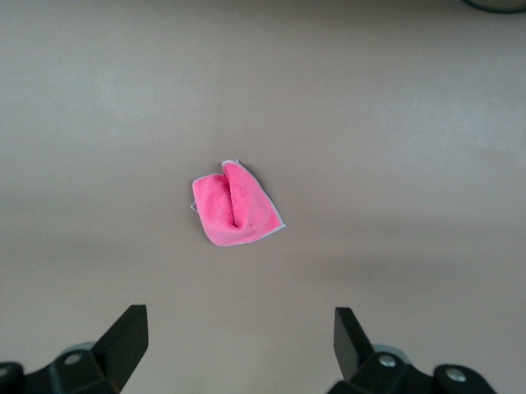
Question: For the towel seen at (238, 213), what's the left/right correction for the gripper (cm)? Round it.
Answer: 3 to the left

Question: How far in front of the tool tip does the towel sit along the gripper's axis, ignoring sideways offset (cm)? Round it. Leave out the unit.
Answer: 36

